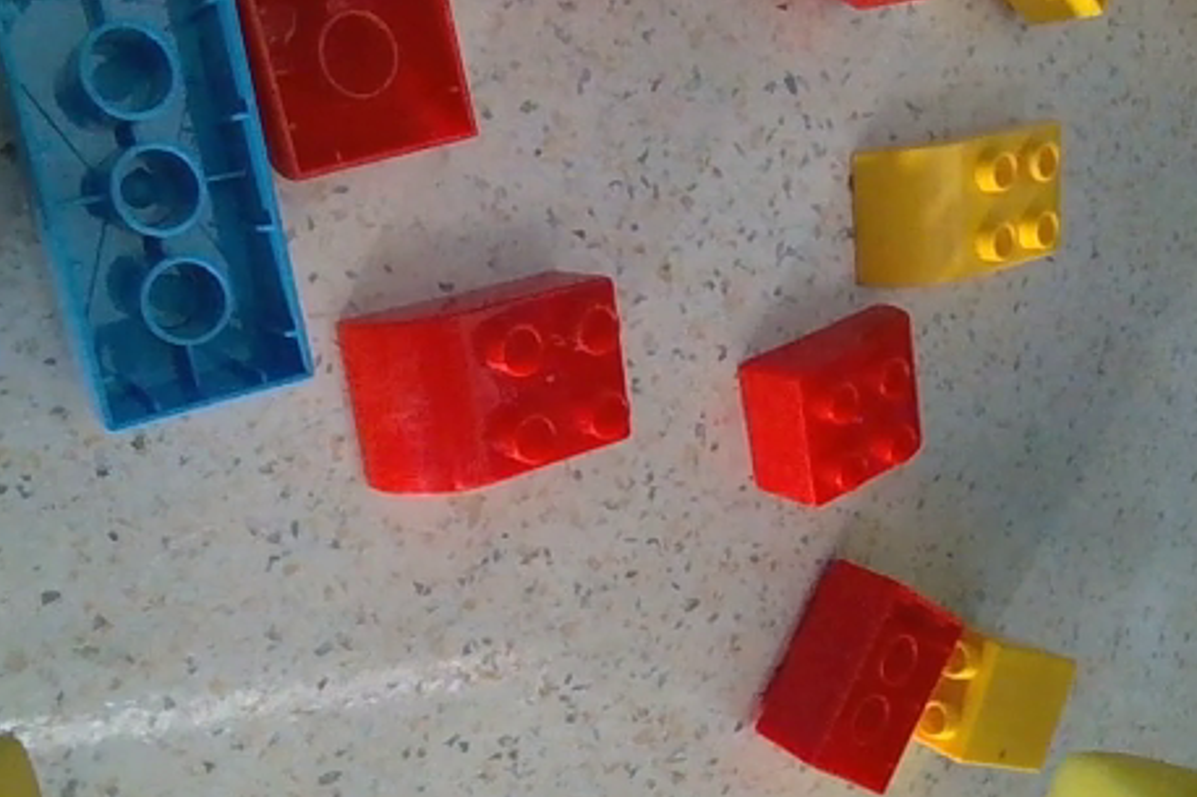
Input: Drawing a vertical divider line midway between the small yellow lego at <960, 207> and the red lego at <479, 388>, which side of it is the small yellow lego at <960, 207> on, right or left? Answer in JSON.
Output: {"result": "right"}
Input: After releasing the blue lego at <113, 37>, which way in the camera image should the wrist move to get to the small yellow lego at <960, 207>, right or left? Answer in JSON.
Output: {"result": "right"}
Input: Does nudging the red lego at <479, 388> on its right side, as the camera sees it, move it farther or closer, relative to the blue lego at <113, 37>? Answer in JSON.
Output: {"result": "closer"}
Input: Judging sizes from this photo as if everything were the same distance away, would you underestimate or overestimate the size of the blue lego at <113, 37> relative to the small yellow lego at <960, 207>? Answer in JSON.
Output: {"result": "overestimate"}
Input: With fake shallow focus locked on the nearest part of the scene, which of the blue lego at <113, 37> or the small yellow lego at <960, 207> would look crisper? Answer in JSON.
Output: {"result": "the blue lego"}
